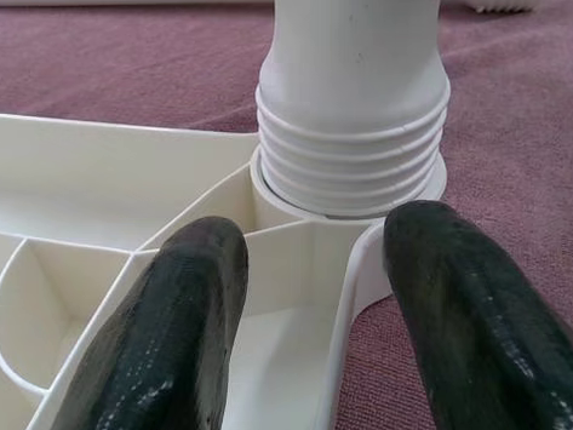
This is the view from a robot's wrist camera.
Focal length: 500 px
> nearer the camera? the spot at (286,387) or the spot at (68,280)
The spot at (286,387)
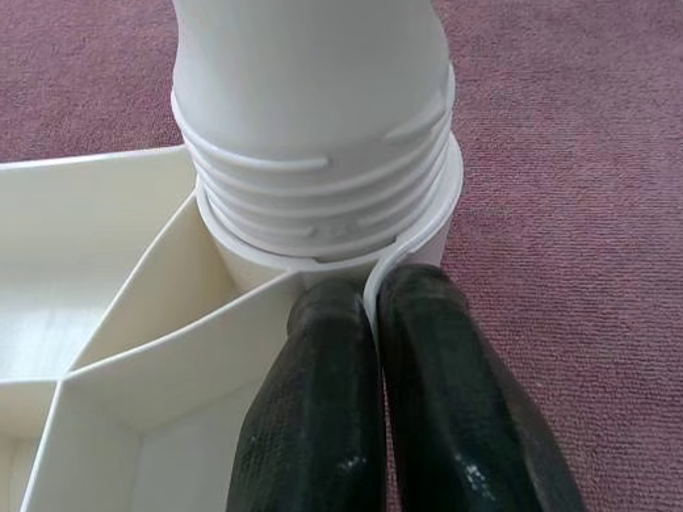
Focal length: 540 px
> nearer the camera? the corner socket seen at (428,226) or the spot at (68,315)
The corner socket seen at (428,226)
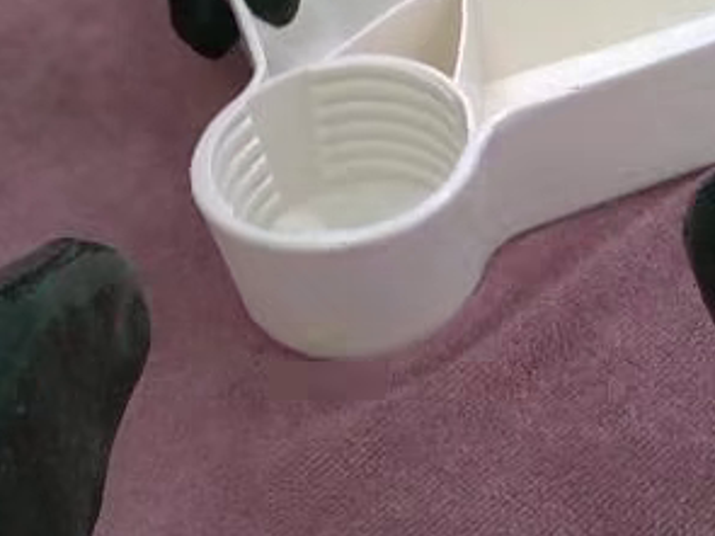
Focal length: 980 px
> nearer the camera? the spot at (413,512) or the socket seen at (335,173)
The spot at (413,512)
